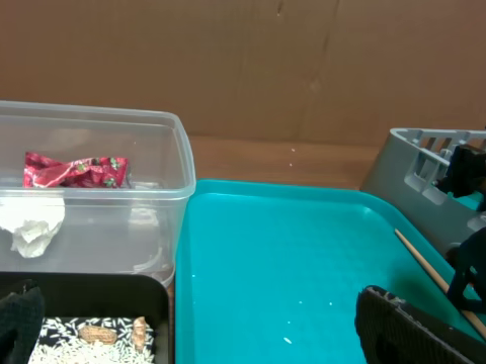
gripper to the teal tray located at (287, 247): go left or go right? Right
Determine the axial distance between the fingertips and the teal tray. 23.3 centimeters
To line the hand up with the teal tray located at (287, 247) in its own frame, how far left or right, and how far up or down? 9.8 centimeters right and 15.8 centimeters down
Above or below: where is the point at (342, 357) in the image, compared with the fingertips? Below
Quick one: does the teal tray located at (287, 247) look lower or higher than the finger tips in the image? Higher
